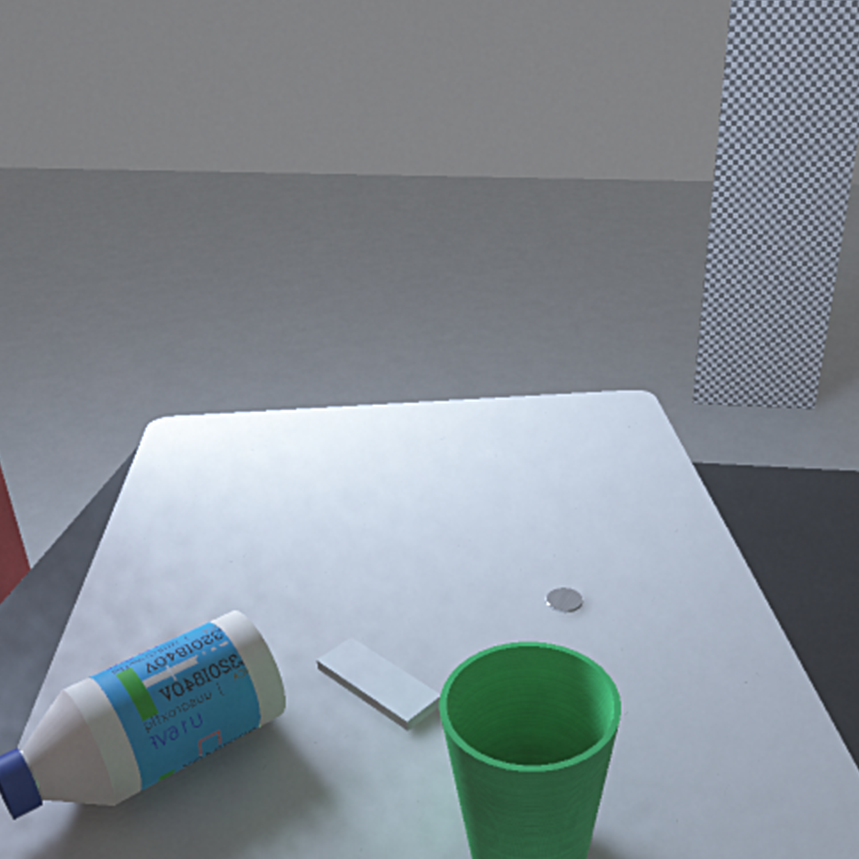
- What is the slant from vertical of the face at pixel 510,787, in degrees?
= 7
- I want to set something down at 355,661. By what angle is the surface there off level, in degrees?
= 0
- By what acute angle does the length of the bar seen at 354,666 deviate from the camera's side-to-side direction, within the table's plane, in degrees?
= 45
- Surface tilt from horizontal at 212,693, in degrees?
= 54
